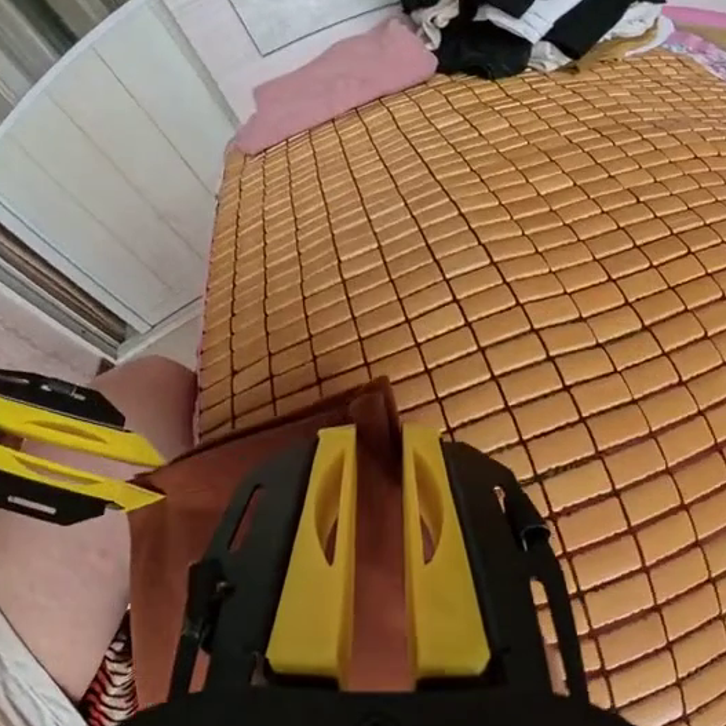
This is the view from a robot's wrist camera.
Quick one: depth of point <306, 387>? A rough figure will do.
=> 31cm.
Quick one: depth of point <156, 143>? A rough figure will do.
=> 96cm.
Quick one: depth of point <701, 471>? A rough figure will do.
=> 18cm.
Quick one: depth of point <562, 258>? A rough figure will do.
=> 30cm.
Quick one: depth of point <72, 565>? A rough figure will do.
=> 28cm.
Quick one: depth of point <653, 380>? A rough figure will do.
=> 22cm.
